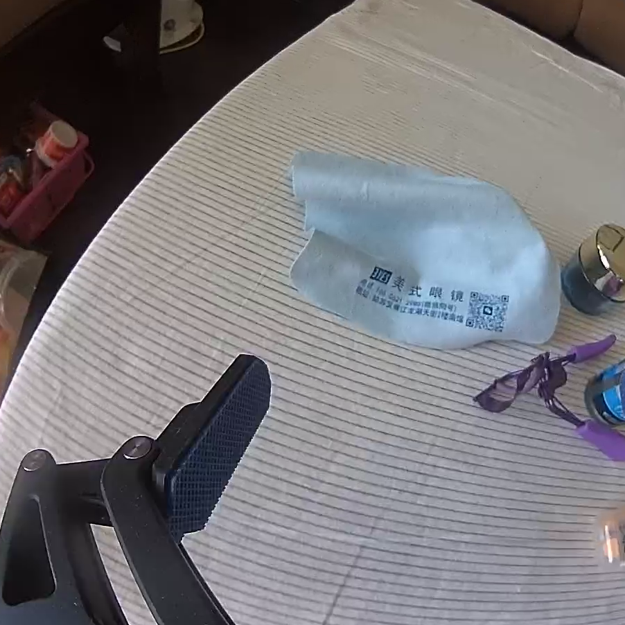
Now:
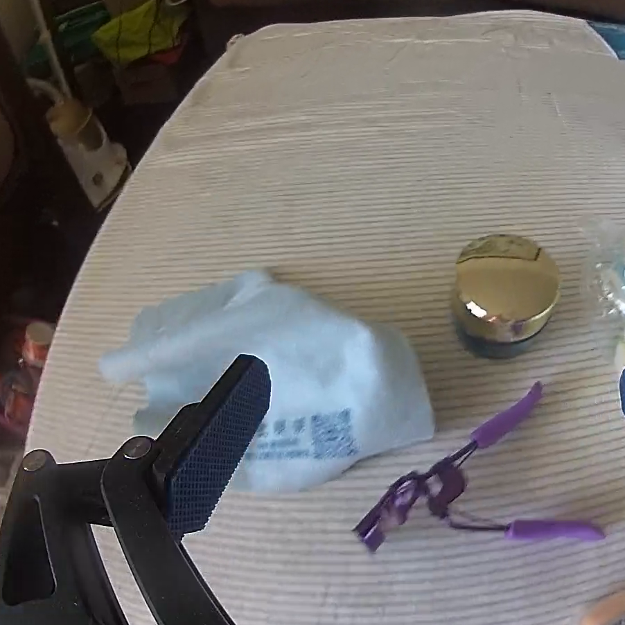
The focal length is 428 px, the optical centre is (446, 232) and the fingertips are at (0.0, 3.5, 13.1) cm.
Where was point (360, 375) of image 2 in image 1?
[526, 273]
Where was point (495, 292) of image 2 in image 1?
[619, 260]
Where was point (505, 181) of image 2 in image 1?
[597, 200]
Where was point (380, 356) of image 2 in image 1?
[545, 266]
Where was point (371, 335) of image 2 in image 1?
[544, 248]
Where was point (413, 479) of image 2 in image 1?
[537, 363]
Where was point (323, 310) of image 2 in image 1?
[522, 217]
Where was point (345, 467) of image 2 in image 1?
[479, 341]
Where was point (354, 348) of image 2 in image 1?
[529, 253]
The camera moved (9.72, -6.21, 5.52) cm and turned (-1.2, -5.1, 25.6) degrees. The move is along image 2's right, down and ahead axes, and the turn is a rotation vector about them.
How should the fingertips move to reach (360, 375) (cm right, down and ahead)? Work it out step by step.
Match in image 1: (526, 273)
Lens distortion: small
Corrected for the turn = (526, 273) rotated by (1.2, 5.1, -25.6) degrees = (573, 217)
Parallax in x = 573 - 360 = 213 px
Pixels from centre = 573 - 446 = 127 px
Depth = (focal length · move right - pixels from centre · move ahead) / parallax = (428 · 9.72 - 127 · 5.52) / 213 = (4160.16 - 701.04) / 213 = 3459.12 / 213 = 16.2 cm
Right of the camera ≈ -3.4 cm
Down from the camera ≈ 5.7 cm
From the fingertips = (right, down, depth) - fingertips = (-3.4, 5.7, 16.2) - (0.0, 3.5, 13.1) = (-3.4, 2.2, 3.1) cm
Between the fingers? no
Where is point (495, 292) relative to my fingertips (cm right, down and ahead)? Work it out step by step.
Match in image 1: (619, 260)
Lens distortion: too large to triangulate
Depth ≈ 17.3 cm
Right of the camera = (x - centre x) · depth / focal length = (495 - 446) · 17.3 / 428 = 2.0 cm
Down from the camera = (y - centre y) · depth / focal length = (292 - 232) · 17.3 / 428 = 2.4 cm
From the fingertips = (right, down, depth) - fingertips = (2.0, 2.4, 17.3) - (0.0, 3.5, 13.1) = (2.0, -1.1, 4.2) cm
Between the fingers? no
